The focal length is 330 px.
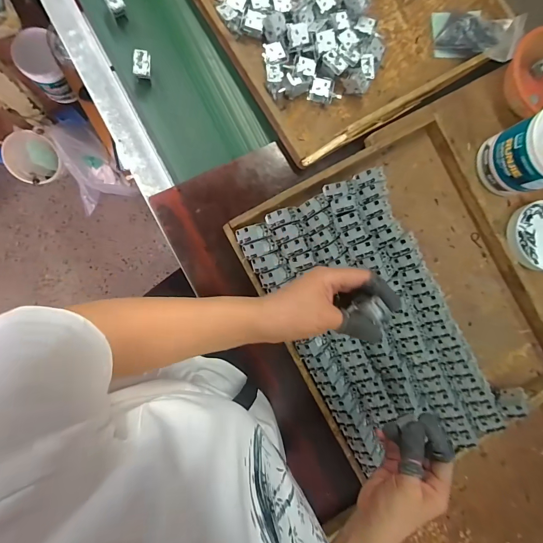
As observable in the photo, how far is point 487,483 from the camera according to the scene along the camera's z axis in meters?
0.580

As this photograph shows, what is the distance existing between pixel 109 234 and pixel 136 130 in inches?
29.46

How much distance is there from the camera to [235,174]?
0.539m

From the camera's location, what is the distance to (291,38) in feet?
1.708

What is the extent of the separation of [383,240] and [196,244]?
0.303 metres

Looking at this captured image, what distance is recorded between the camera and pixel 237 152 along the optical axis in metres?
0.556

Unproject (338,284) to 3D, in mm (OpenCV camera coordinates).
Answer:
(69, 12, 336)

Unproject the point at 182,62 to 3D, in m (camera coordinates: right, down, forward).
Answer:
(-0.152, -0.359, 0.537)

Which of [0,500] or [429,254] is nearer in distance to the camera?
[0,500]

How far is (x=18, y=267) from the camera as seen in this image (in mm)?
1124

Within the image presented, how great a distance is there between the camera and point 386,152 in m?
0.542

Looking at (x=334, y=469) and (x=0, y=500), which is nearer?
(x=0, y=500)

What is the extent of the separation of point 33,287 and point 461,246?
1.281 m

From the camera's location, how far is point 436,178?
54.6 cm

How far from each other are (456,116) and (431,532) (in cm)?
71.5

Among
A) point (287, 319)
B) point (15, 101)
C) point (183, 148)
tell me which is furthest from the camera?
point (15, 101)

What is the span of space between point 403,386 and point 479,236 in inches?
11.27

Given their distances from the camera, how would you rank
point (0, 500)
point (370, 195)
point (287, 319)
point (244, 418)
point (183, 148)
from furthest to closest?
point (183, 148) → point (370, 195) → point (287, 319) → point (244, 418) → point (0, 500)

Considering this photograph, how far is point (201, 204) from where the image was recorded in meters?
0.538

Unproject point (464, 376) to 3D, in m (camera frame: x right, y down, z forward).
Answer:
(0.297, 0.160, 0.510)

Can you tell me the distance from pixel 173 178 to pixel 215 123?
0.121 m

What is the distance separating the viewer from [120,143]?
518 millimetres
